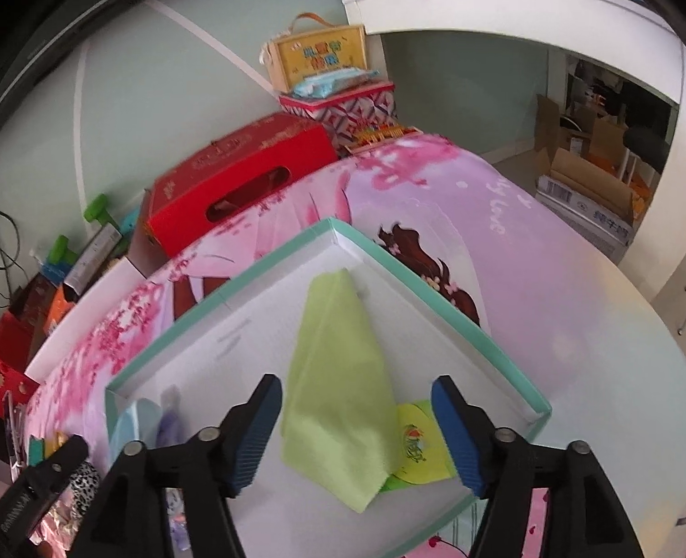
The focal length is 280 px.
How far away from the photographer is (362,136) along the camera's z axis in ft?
1.659

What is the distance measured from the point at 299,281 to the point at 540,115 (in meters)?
1.551

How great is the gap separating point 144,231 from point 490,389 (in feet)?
1.846

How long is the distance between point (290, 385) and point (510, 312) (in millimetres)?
168

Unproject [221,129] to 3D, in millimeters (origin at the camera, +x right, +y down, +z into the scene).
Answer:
(-287, -359, 553)

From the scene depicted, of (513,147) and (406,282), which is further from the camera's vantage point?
(513,147)

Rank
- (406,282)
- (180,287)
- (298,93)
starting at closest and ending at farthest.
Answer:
1. (406,282)
2. (180,287)
3. (298,93)

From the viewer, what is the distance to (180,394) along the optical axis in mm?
202

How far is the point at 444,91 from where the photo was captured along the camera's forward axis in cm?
76.7

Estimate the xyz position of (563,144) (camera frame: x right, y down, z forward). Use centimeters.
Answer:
(105.5, -69.6, 93.4)

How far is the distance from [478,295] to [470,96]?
101.9 centimetres

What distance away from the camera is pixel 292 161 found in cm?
43.6

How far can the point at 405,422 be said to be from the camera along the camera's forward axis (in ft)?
0.429

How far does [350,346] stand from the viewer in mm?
180

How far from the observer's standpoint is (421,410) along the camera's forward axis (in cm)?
13.4

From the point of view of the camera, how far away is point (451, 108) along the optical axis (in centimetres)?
82.0

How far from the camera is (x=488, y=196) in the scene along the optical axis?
26.5 cm

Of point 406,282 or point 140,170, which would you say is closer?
point 406,282

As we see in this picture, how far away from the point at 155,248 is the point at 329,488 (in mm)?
498

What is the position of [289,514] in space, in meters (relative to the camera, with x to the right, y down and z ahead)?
(-0.036, 0.145, 0.127)

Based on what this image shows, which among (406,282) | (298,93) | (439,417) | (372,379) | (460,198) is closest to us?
(439,417)

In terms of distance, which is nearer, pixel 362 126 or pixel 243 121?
pixel 362 126
